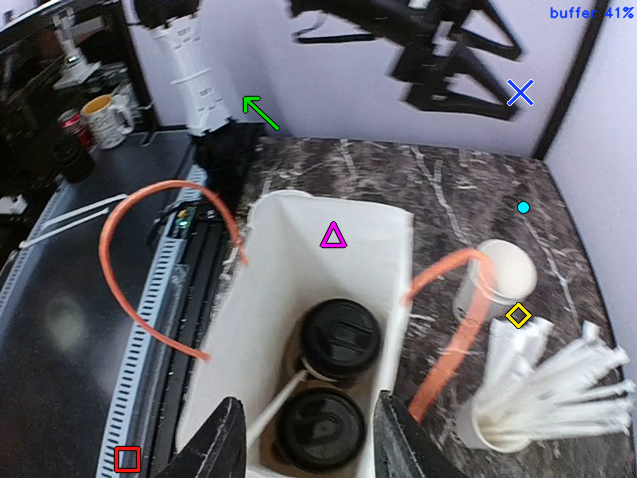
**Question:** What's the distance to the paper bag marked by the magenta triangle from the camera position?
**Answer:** ~29.3 cm

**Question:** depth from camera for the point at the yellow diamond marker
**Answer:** ~47.9 cm

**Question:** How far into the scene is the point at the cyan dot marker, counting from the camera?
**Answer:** ~61.8 cm

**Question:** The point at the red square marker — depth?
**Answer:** ~35.7 cm

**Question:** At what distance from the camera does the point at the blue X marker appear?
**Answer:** ~63.6 cm

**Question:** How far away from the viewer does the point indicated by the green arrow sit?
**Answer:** ~74.1 cm

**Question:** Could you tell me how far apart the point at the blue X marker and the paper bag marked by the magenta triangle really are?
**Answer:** ~67.1 cm

